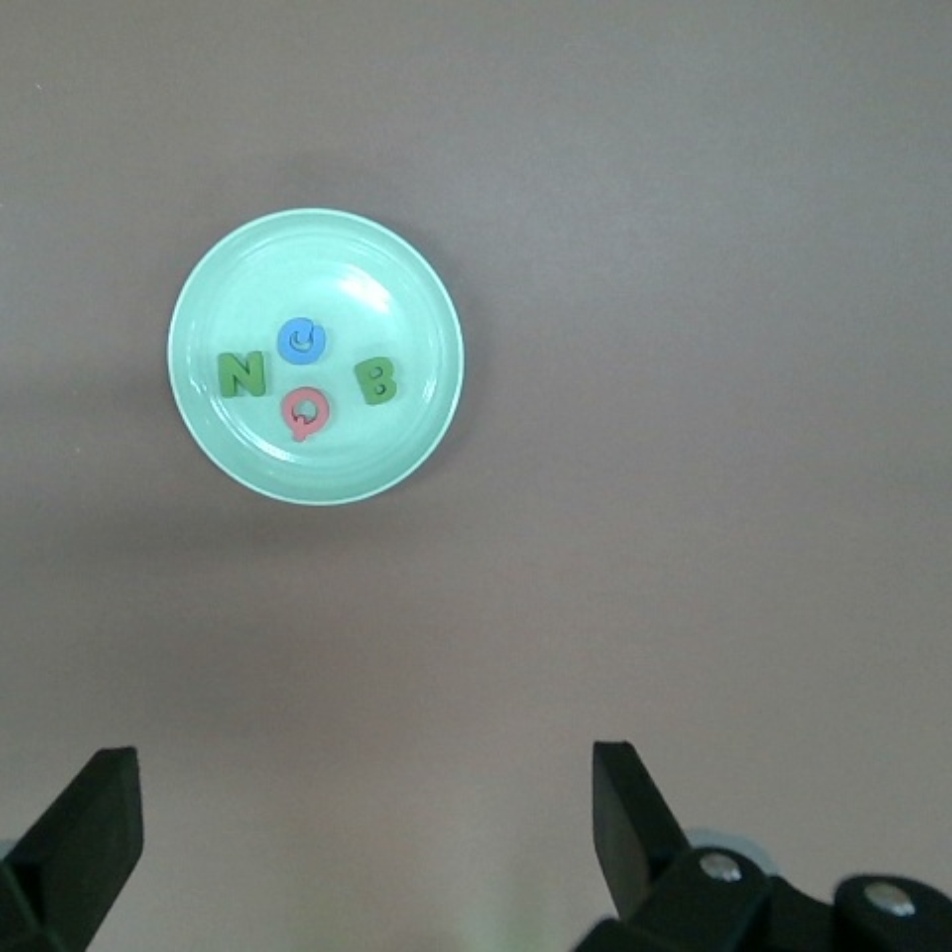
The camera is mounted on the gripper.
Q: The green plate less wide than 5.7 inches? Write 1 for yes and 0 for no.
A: 0
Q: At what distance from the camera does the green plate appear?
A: It's about 20.9 inches away.
